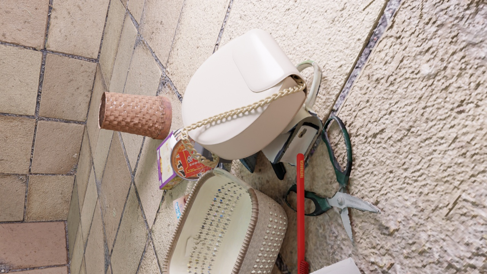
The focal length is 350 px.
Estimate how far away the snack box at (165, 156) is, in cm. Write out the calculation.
Edges: (167, 136), (171, 188)
Physical size across the view ≈ 16.2 cm
Apparent size = sqrt((171 - 167)^2 + (188 - 136)^2) = 52 px
Distance from the camera = focal length * physical size / apparent size = 350 * 16.2 / 52 = 109.0 cm
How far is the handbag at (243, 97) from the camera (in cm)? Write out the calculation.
Edges: (183, 143), (290, 60)
Physical size across the view ≈ 23.0 cm
Apparent size = sqrt((290 - 183)^2 + (143 - 60)^2) = 135 px
Distance from the camera = focal length * physical size / apparent size = 350 * 23.0 / 135 = 59.6 cm
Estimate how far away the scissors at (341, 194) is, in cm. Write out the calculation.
Edges: (340, 118), (289, 208)
Physical size across the view ≈ 16.2 cm
Apparent size = sqrt((340 - 289)^2 + (208 - 118)^2) = 103 px
Distance from the camera = focal length * physical size / apparent size = 350 * 16.2 / 103 = 55.0 cm
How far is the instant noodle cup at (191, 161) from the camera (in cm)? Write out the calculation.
Edges: (172, 135), (214, 168)
Physical size across the view ≈ 13.5 cm
Apparent size = sqrt((214 - 172)^2 + (168 - 135)^2) = 53 px
Distance from the camera = focal length * physical size / apparent size = 350 * 13.5 / 53 = 89.2 cm
